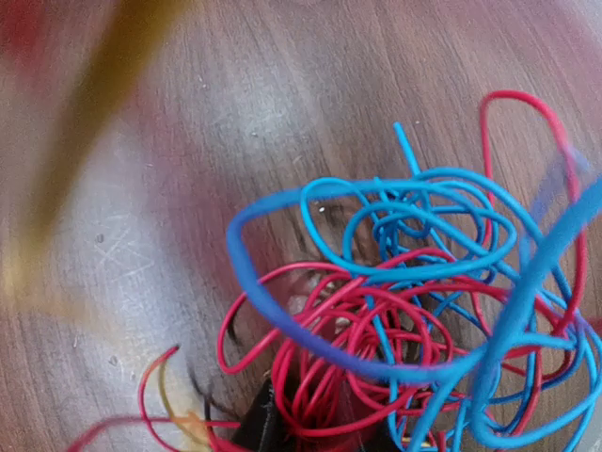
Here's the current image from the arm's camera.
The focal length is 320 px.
In terms of distance to the camera, between pixel column 197, row 22 and pixel column 311, row 407 the larger belongs to pixel column 197, row 22.
The straight-line distance between pixel column 340, row 410 and pixel column 311, row 407 is 0.9 cm.
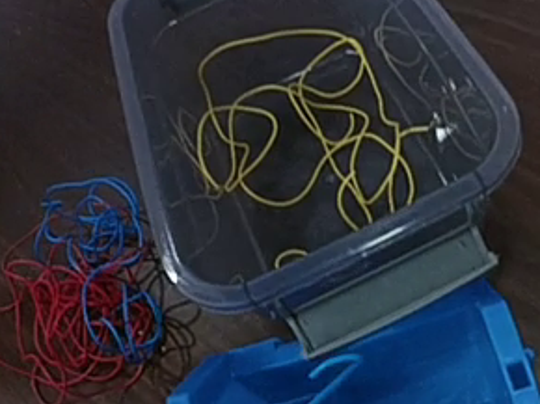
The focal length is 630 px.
In terms of distance to the camera, between pixel column 416, row 352 and pixel column 54, row 377 the larger belongs to pixel column 54, row 377.
The straight-line distance between pixel column 54, row 377 and pixel column 62, row 86 is 27.2 cm.
